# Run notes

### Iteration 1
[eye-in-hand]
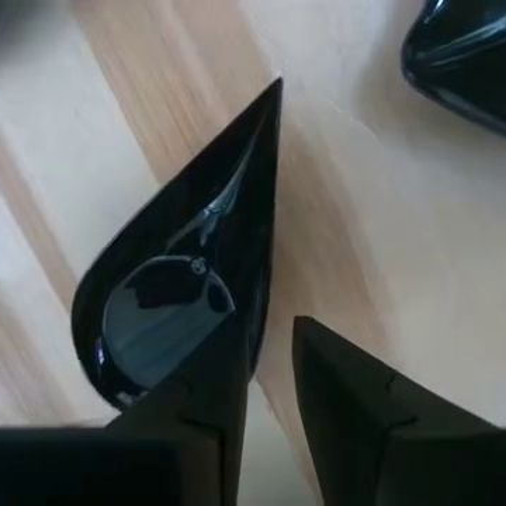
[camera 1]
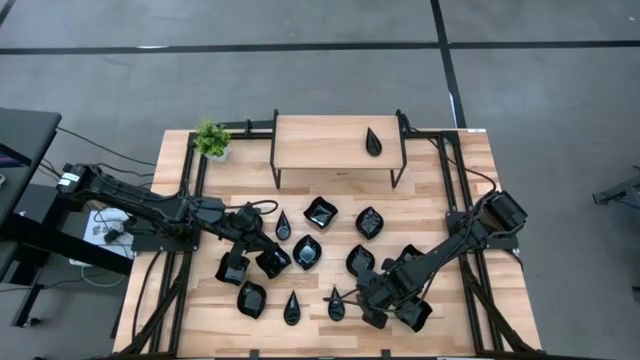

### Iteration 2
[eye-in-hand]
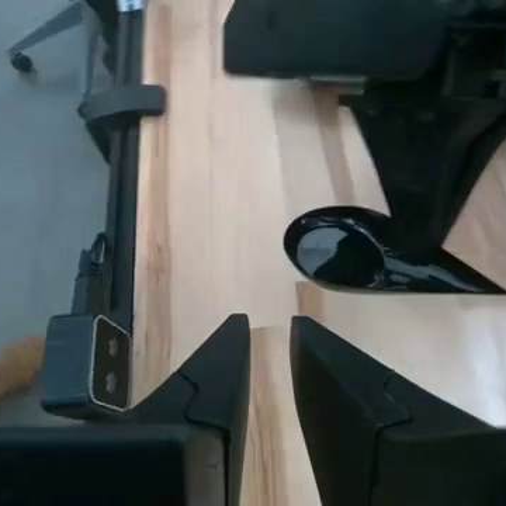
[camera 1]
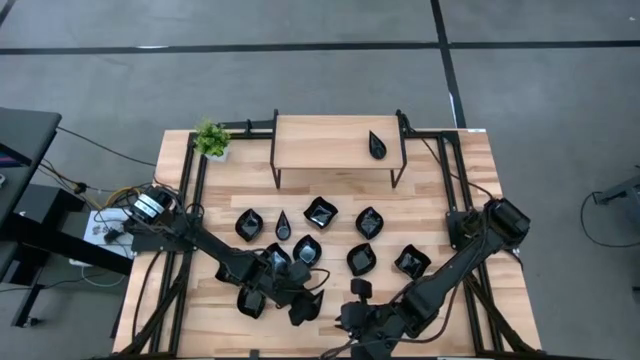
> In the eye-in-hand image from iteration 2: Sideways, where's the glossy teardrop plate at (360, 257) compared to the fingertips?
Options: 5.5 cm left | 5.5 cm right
5.5 cm right
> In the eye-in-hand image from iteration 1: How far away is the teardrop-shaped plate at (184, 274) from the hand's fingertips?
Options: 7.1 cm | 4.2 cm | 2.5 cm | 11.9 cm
2.5 cm
